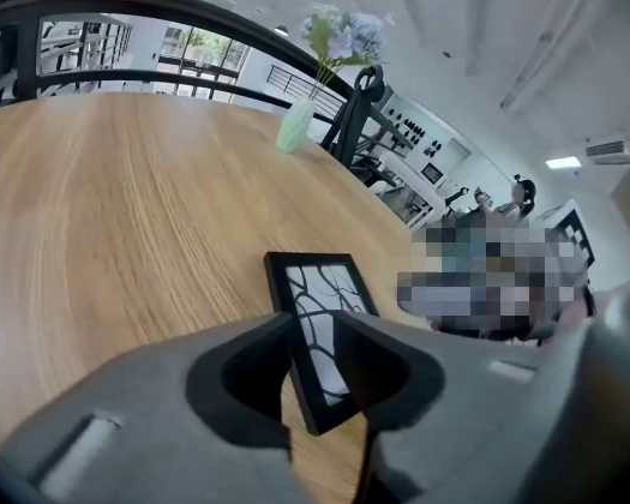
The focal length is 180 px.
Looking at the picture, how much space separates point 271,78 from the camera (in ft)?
16.88

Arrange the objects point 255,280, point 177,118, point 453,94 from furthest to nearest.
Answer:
point 453,94 → point 177,118 → point 255,280

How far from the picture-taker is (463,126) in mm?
3175

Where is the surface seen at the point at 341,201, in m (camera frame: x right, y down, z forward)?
(0.054, -0.102, 0.352)

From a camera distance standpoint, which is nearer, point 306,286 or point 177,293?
point 177,293

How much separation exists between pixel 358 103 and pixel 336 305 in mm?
812

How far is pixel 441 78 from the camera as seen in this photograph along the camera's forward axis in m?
2.78

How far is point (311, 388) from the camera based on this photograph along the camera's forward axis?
0.12 metres

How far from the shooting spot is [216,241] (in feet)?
0.55

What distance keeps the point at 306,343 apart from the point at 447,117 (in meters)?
5.83

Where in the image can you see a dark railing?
(168, 13)

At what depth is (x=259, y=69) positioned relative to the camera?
4705 mm

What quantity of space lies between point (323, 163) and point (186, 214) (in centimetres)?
36.8

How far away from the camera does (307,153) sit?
0.43m

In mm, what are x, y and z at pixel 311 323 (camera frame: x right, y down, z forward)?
(-3, 64, 159)

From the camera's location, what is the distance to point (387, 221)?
1.348ft

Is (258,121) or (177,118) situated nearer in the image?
(177,118)

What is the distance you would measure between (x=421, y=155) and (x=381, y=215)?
2.20m
